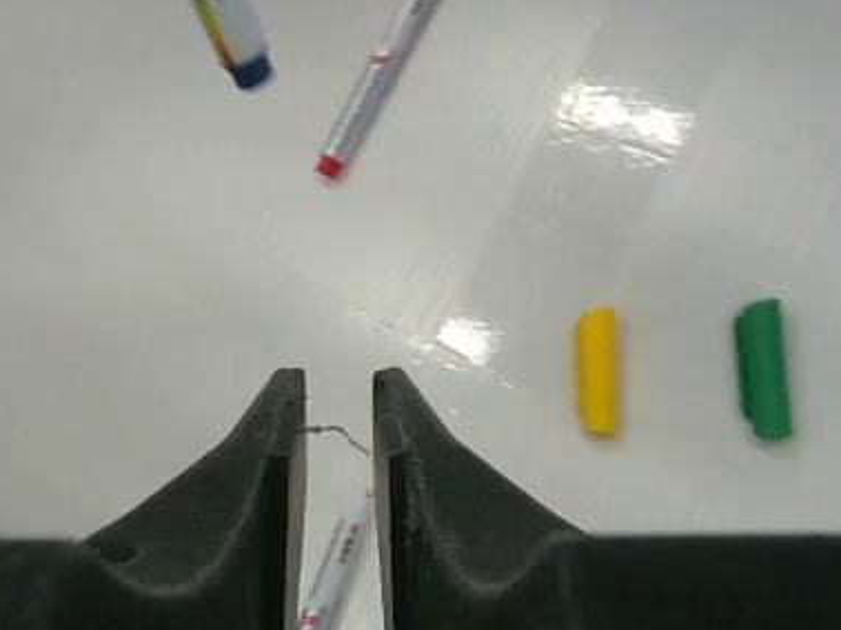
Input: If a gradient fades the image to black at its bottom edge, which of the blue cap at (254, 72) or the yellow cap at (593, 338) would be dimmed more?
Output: The yellow cap.
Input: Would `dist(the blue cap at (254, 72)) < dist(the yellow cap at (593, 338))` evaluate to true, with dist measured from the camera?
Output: Yes.
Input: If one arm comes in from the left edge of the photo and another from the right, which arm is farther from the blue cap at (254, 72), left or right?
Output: Right.
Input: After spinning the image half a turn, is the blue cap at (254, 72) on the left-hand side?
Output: No.
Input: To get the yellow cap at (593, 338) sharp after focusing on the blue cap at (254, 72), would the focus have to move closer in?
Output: No.
